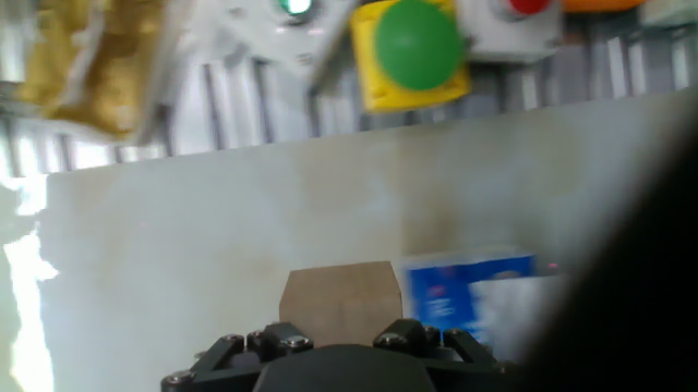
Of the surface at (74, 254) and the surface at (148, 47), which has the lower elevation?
the surface at (74, 254)
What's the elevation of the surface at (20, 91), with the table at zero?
2.8 centimeters
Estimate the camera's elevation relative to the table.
42.2 centimeters
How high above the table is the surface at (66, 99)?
3.8 centimeters
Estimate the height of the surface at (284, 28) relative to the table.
2.3 centimeters
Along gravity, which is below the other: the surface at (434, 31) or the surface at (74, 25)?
the surface at (74, 25)
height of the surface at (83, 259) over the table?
0.0 centimeters
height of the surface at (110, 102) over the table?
3.1 centimeters
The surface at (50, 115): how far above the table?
3.6 centimeters
